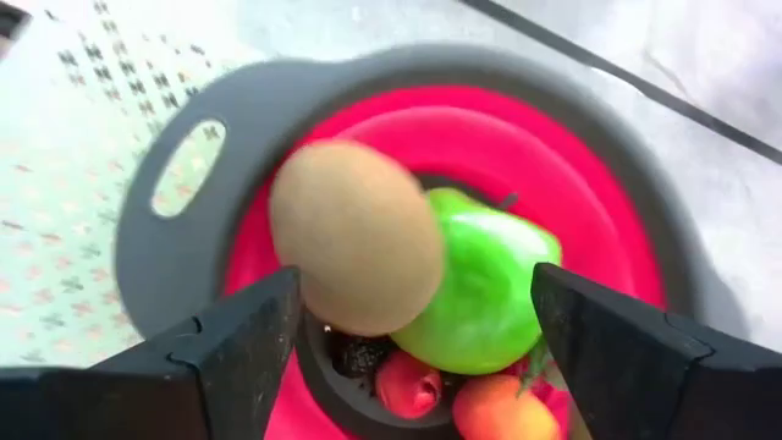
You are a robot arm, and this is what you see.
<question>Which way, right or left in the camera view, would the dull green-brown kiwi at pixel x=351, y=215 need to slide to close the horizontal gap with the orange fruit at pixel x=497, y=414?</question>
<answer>right</answer>
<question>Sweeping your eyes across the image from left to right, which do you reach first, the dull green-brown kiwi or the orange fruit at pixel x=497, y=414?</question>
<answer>the dull green-brown kiwi</answer>
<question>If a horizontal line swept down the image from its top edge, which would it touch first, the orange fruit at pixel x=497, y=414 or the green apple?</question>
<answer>the green apple</answer>
